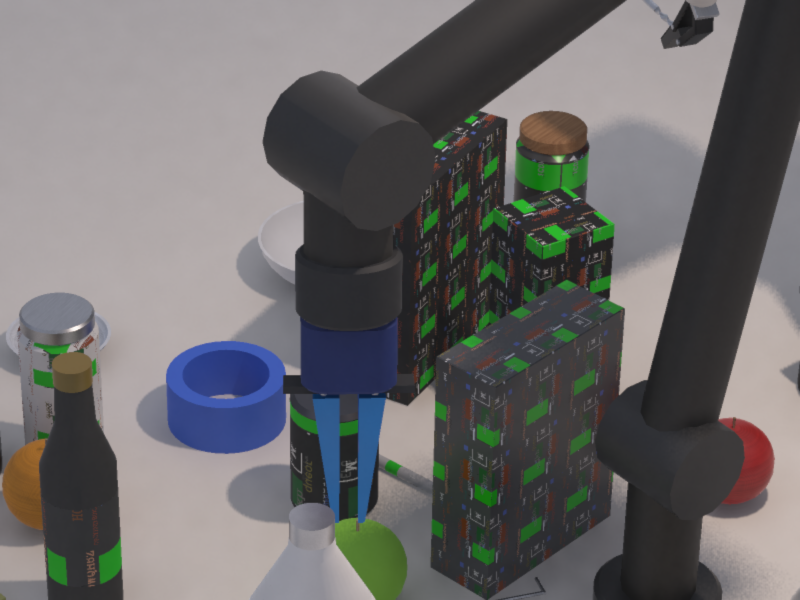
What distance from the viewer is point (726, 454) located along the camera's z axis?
2.043m

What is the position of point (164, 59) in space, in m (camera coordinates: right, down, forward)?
(-0.257, -0.262, 2.951)

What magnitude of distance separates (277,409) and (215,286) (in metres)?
0.254

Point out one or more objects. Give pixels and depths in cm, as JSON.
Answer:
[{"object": "box", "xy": [523, 437], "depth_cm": 211.8}]

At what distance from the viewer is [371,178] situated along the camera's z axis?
5.657 feet

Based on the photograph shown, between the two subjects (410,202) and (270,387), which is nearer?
(410,202)

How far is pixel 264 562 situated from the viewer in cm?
221.0

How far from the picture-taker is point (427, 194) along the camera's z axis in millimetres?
2310

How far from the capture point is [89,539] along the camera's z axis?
2.093 metres

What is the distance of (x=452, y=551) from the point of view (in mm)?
2178

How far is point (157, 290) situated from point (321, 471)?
40.0 cm

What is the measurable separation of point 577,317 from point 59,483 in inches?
16.82

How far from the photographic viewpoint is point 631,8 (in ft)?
10.087

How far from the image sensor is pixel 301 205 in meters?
2.616

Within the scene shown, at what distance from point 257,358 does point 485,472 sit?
13.43 inches

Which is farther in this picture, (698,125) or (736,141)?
(698,125)

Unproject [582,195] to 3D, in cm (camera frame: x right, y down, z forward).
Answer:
(17.3, -9.9, 256.1)

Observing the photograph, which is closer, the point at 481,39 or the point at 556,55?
the point at 481,39
